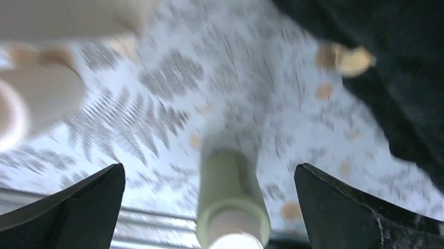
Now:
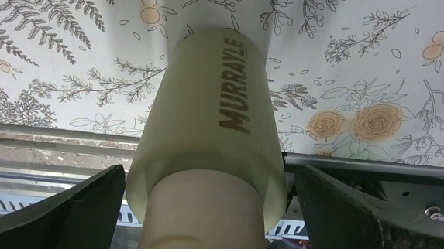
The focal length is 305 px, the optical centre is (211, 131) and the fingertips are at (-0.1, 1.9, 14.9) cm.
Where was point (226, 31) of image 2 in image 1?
[235, 152]
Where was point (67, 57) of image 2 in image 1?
[141, 161]
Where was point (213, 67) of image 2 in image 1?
[233, 166]
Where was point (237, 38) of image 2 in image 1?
[241, 156]
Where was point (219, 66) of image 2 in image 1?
[236, 166]
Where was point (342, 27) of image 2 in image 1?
[295, 154]
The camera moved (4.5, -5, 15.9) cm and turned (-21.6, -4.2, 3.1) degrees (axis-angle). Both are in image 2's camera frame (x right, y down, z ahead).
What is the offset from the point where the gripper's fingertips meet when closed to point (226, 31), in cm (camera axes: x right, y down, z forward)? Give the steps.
Same point in image 1: (235, 152)
Lens distortion: small
Corrected for the turn = (235, 152) rotated by (21.6, 4.2, -3.1) degrees = (258, 31)
Parallax in x = 258 - 226 = 32 px
Pixels from centre = 258 - 211 = 47 px
Depth = (focal length * move right - pixels from centre * move ahead) / parallax = (305 * 4.5 - 47 * 15.9) / 32 = (1372.5 - 747.3) / 32 = 625.2 / 32 = 19.5 cm
Right of the camera = (x - centre x) * depth / focal length = (226 - 211) * 19.5 / 305 = 1.0 cm
Down from the camera = (y - centre y) * depth / focal length = (31 - 131) * 19.5 / 305 = -6.4 cm
Offset = (right, down, depth) - fingertips = (1.0, -6.4, 19.5) - (-0.1, 1.9, 14.9) = (1.1, -8.3, 4.6) cm
Between the fingers? no
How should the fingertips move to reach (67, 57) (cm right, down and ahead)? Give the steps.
Same point in image 1: (141, 161)
Lens distortion: small
Corrected for the turn = (141, 161) rotated by (21.6, 4.2, -3.1) degrees = (161, 47)
Parallax in x = 161 - 67 = 94 px
Pixels from centre = 161 - 211 = -50 px
Depth = (focal length * move right - pixels from centre * move ahead) / parallax = (305 * 4.5 - (-50) * 15.9) / 94 = (1372.5 - (-795)) / 94 = 2167.5 / 94 = 23.1 cm
Right of the camera ~ -11.1 cm
Down from the camera ~ -5.7 cm
Offset = (right, down, depth) - fingertips = (-11.1, -5.7, 23.1) - (-0.1, 1.9, 14.9) = (-11.0, -7.6, 8.2) cm
Between the fingers? no
